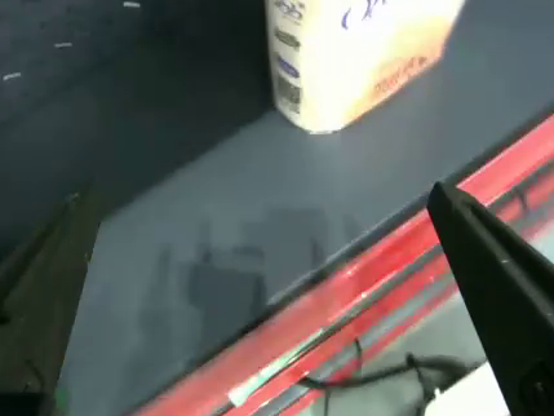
[request] Can you tell me whether the spot at pixel x=202, y=304 or the spot at pixel x=443, y=100 is closer to the camera? Answer in a sentence.
[reply] The nearer to the camera, of the spot at pixel x=202, y=304 and the spot at pixel x=443, y=100, is the spot at pixel x=202, y=304.
[request] Check whether the spot at pixel x=92, y=141 lies at a greater depth than the spot at pixel x=141, y=401. Write 1 for yes and 0 for no.
[reply] 1
[request] How far does the camera sit from the spot at pixel x=127, y=323? Answer in a sentence.
[reply] Along the camera's viewing axis, the spot at pixel x=127, y=323 is 11.7 inches out.
[request] Less than 5 inches from the camera: is that where the spot at pixel x=187, y=362 is? Write 1 for yes and 0 for no.
[reply] 0
[request] Guess how far the spot at pixel x=211, y=310 is from the lens. Answer in a sentence.
[reply] The camera sees the spot at pixel x=211, y=310 at a depth of 11.5 inches.
